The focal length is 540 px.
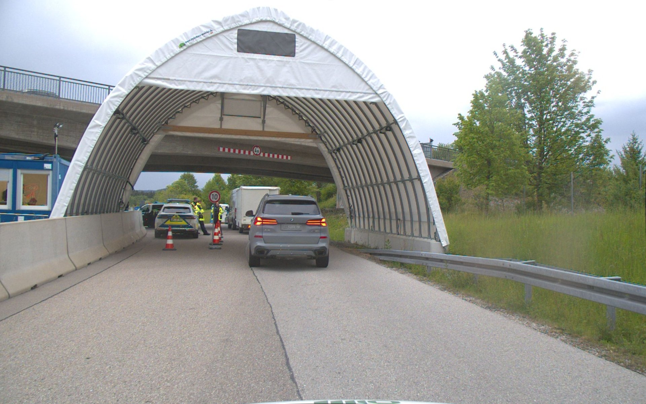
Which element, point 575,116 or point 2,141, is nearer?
point 575,116

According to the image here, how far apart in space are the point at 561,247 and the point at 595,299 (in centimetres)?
506

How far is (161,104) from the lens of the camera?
65.6 ft

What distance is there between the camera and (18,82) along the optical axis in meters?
27.2

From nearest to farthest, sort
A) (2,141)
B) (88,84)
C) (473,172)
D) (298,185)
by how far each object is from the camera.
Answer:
(473,172) → (88,84) → (2,141) → (298,185)

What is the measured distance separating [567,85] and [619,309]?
2626 cm

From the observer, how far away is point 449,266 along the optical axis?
11.3 m

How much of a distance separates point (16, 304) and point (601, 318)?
8289 mm

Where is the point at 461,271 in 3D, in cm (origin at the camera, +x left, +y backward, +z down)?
(-267, -1088, 138)

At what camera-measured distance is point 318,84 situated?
15223 mm

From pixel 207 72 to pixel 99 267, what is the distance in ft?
18.1

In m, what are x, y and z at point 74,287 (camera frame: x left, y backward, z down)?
(4.61, -9.87, 1.53)

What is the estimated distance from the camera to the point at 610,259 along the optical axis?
10.1 m

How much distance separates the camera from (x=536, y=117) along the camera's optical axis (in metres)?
29.6

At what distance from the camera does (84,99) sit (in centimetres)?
2916

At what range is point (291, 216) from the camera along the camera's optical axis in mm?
12586

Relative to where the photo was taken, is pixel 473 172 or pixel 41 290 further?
pixel 473 172

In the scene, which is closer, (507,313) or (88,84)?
(507,313)

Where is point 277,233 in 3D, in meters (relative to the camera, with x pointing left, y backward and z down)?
(1.18, -12.55, 0.76)

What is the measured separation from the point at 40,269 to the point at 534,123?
2903 centimetres

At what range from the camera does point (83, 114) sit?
29051mm

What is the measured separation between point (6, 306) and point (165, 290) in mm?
2439

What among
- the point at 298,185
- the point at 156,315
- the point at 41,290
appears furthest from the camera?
the point at 298,185
